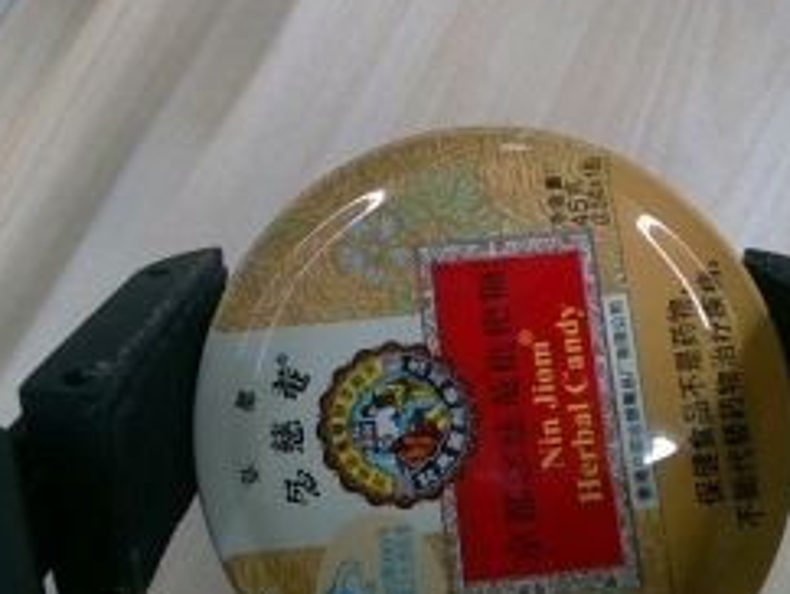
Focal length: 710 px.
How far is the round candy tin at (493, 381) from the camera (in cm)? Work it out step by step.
Physical span ~ 6.5 cm
Edge pixels: (200, 381), (785, 381)
Apparent span = 785 - 200 = 585 px
Depth = focal length * physical span / apparent span = 710 * 6.5 / 585 = 7.9 cm
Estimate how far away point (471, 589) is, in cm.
7.4
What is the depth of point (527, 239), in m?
0.079
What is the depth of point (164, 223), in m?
0.157
